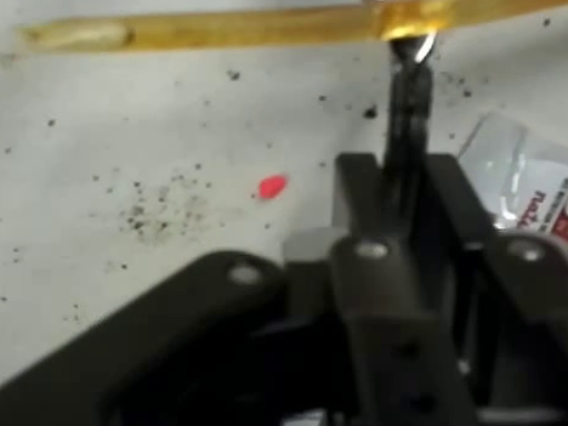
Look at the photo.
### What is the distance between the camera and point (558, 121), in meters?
0.206 m, roughly.

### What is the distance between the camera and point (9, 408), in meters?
0.095 m, roughly.

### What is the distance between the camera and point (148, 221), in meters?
0.204 m, roughly.

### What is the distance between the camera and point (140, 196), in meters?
0.200 m, roughly.

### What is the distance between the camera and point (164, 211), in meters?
0.203 m, roughly.

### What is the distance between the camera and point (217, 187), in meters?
0.202 m, roughly.

